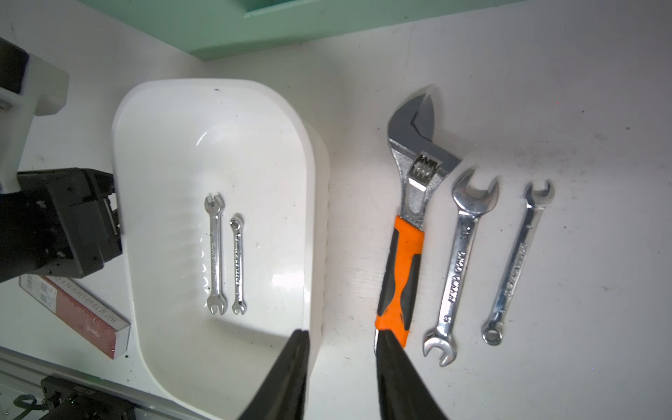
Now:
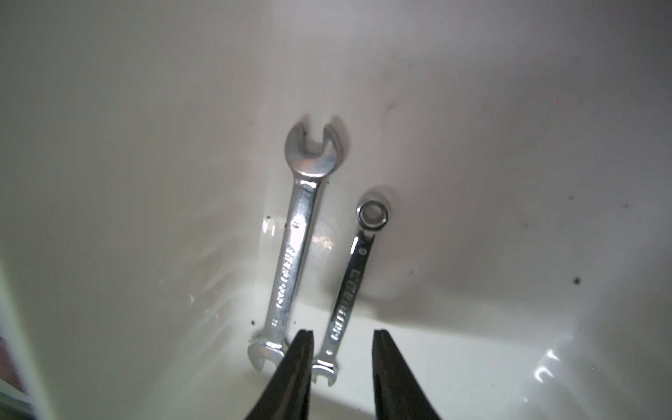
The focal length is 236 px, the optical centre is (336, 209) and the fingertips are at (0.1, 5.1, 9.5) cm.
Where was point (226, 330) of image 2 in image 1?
[194, 290]
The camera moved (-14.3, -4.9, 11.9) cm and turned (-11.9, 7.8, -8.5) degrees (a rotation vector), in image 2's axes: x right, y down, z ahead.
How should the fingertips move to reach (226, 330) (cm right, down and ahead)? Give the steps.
Same point in image 1: (194, 290)
Lens distortion: small
Without the rotation = (194, 290) rotated by (11.9, -7.8, 8.5) degrees = (146, 218)
Shift in y = 218 - 330 = -112 px
Pixels from centre = 218 - 209 = 9 px
Depth = (focal length * move down - pixels from centre * move ahead) / shift = (236 * (-4.9) - 9 * 11.9) / (-112) = (-1156.4 - 107.1) / (-112) = -1263.5 / (-112) = 11.3 cm
Right of the camera: about -5.3 cm
Down from the camera: about 5.4 cm
Offset = (right, down, depth) - fingertips = (-5.3, 5.4, 11.3) - (0.1, 5.1, 9.5) = (-5.4, 0.3, 1.8) cm
Between the fingers? no
